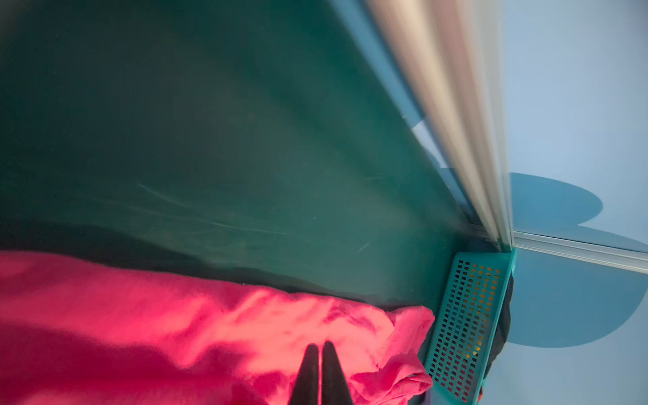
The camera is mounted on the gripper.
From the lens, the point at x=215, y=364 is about 13 centimeters away.
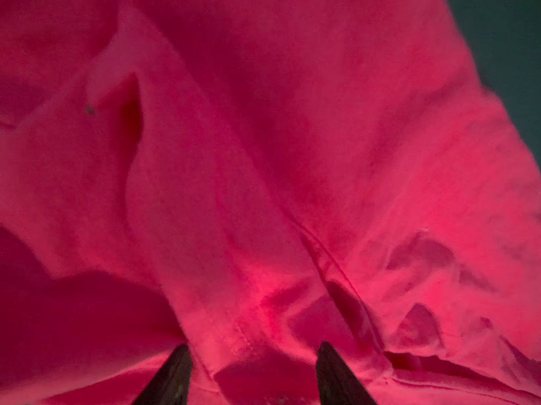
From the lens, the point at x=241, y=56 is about 8 centimeters away.
